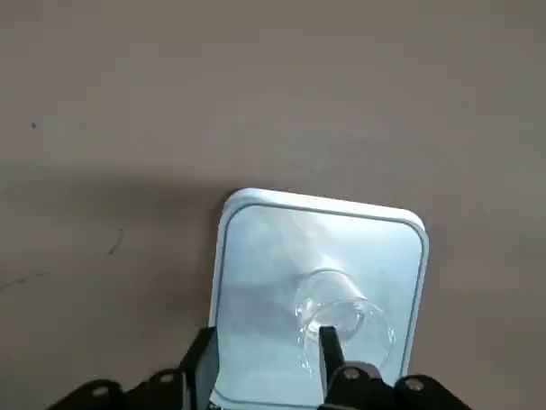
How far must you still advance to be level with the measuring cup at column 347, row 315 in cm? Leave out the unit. 5.1
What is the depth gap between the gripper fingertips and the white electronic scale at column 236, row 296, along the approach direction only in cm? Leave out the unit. 7.5
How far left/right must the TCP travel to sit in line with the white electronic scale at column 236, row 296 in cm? 2.7 left
